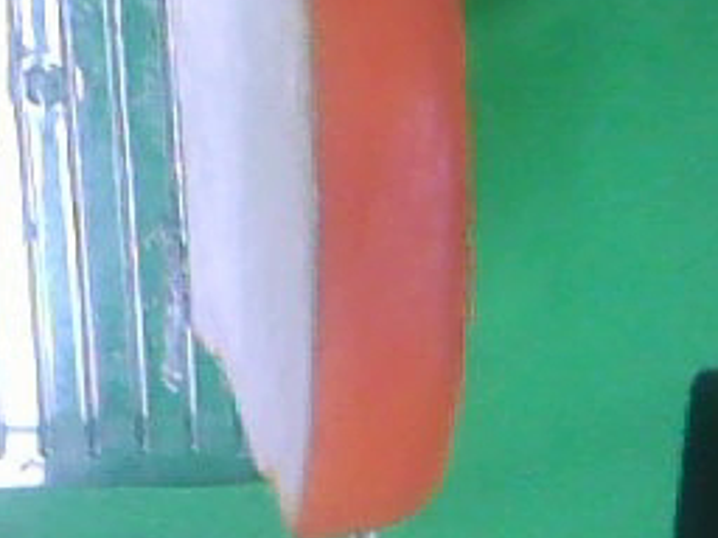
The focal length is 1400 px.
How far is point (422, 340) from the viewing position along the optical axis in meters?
0.173

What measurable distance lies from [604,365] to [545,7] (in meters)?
0.080

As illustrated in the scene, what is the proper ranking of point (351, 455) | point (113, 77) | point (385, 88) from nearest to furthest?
point (385, 88), point (351, 455), point (113, 77)

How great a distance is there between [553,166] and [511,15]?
34 millimetres

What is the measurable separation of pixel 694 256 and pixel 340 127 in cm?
16.9

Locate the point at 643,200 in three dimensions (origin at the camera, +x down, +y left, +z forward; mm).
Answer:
(-15, -61, 309)

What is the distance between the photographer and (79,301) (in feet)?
1.020

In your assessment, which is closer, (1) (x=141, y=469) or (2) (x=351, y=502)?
(2) (x=351, y=502)

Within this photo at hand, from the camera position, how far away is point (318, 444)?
0.181 metres

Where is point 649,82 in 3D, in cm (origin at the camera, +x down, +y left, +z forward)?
(-4.0, -6.1, 30.3)

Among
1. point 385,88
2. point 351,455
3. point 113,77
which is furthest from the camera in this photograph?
point 113,77

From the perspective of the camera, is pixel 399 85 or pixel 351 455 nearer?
pixel 399 85

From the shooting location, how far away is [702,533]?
0.388ft

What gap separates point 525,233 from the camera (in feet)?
1.020

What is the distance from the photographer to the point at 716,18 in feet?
0.982

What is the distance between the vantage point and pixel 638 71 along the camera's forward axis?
302 millimetres

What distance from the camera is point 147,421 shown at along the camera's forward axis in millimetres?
318

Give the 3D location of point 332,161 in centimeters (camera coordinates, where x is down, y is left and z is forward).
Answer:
(-1.3, 0.3, 16.2)

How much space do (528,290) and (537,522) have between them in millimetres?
54

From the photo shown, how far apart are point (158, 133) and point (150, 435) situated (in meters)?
0.069

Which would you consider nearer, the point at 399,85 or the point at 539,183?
the point at 399,85

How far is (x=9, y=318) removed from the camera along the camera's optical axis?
1.025 feet

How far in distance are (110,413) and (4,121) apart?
7.0 cm
